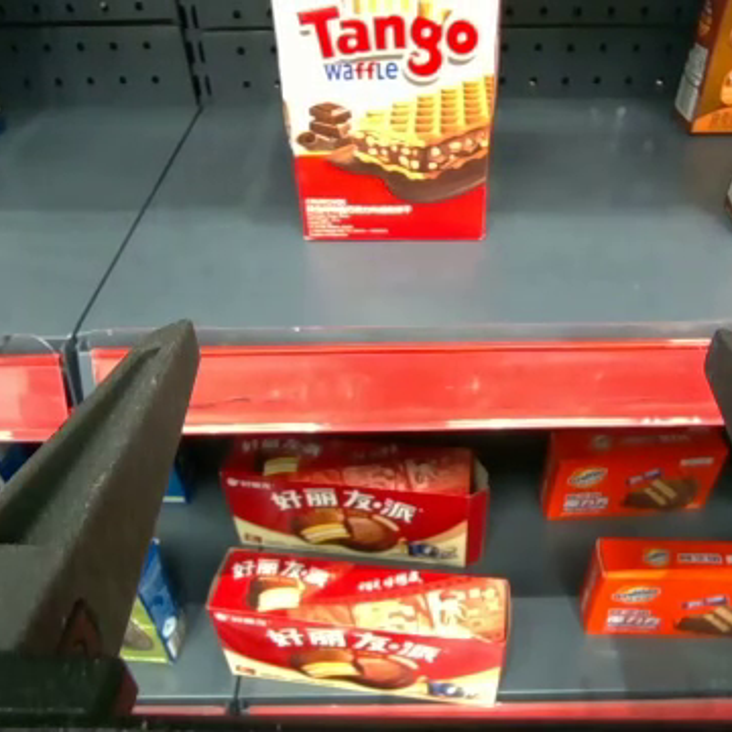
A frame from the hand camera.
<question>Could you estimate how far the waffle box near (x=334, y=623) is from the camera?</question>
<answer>53.1 centimeters from the camera.</answer>
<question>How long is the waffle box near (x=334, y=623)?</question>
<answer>I'd guess 24.4 centimeters.</answer>
